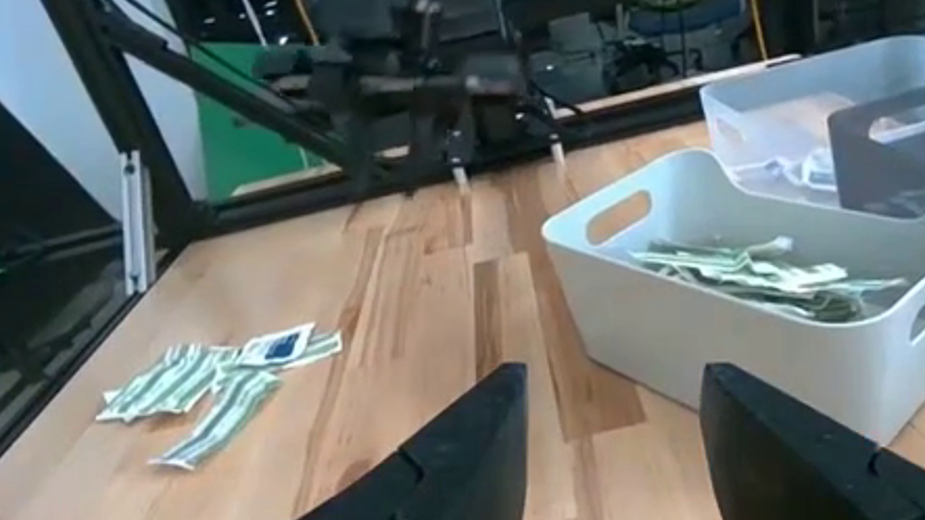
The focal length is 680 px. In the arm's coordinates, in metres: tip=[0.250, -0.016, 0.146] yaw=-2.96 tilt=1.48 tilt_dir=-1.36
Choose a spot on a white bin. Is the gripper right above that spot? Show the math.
White bin: pixel (865, 366)
Where the gripper would land: below the picture
Error right in the picture ≈ 0.087 m
Error up in the picture ≈ 0.130 m
Picture right, in the arm's axes = (cos(yaw), sin(yaw)) = (cos(-2.96), sin(-2.96)) = (-0.984, -0.181)
Picture up, in the arm's axes = (-sin(yaw), cos(yaw)) = (0.181, -0.984)
Move = error right × picture right + error up × picture up = 0.087 × (-0.984, -0.181) + 0.130 × (0.181, -0.984) = (-0.062, -0.144) m
Target = tip + move = (0.250, -0.016) + (-0.062, -0.144) = (0.188, -0.160) m
Length of the move = √((-0.062)² + (-0.144)²) = 0.157 m
Lined up (within 0.02 m)? 0.157 ≥ 0.02, so no
